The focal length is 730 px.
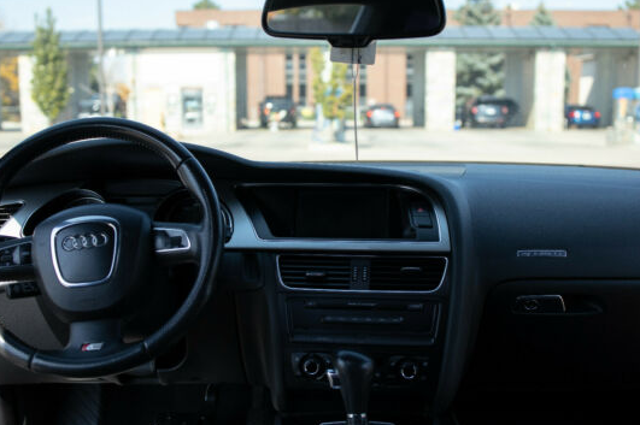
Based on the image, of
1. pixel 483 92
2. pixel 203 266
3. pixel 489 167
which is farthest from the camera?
pixel 483 92

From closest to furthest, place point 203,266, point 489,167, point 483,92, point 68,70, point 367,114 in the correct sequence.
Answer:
point 203,266
point 489,167
point 367,114
point 68,70
point 483,92

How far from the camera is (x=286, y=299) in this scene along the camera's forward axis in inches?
103

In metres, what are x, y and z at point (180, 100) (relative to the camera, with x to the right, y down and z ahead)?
(-1.29, -1.03, 6.69)

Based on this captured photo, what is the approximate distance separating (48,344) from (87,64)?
29.5 feet

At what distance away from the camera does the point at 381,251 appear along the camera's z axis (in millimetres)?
2492

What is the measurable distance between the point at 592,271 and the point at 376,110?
4.36 metres

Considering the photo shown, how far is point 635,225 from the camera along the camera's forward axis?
288 centimetres

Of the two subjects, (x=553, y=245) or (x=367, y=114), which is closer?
(x=553, y=245)

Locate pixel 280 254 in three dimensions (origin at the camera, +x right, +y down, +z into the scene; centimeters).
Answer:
(-14, 15, 255)

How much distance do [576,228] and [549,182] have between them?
1.08 feet

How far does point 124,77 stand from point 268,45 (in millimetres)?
1670

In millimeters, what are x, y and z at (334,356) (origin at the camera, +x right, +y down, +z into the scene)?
(53, 534, 2672)

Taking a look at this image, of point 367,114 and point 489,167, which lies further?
point 367,114

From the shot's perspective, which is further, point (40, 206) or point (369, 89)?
point (369, 89)

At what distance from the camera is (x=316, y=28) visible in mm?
2593

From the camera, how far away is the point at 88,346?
195 cm

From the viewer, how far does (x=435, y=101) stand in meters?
13.5

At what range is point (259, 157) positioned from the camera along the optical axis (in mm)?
2922

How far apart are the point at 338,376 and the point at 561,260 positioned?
98 centimetres

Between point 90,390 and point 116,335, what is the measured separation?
146cm

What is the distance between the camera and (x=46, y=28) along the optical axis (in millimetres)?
8733

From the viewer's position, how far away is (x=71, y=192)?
2521 mm
